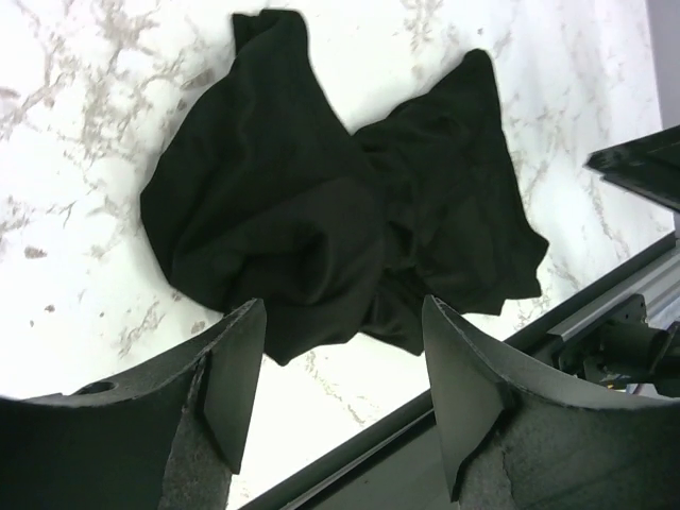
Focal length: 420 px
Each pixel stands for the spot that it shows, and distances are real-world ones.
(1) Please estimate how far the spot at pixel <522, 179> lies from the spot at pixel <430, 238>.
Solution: 16.6 cm
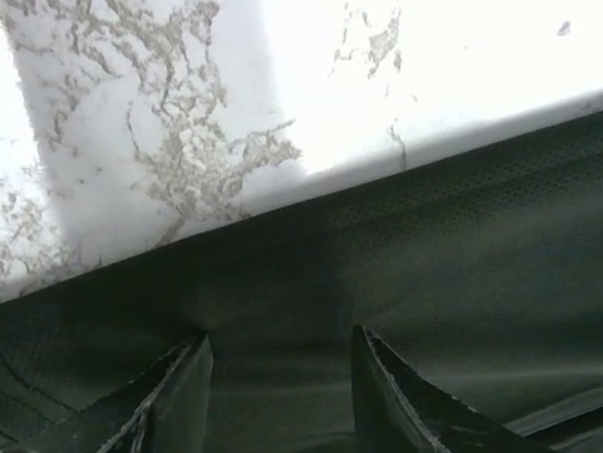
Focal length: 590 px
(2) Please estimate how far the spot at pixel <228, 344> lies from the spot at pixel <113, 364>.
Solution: 2.8 cm
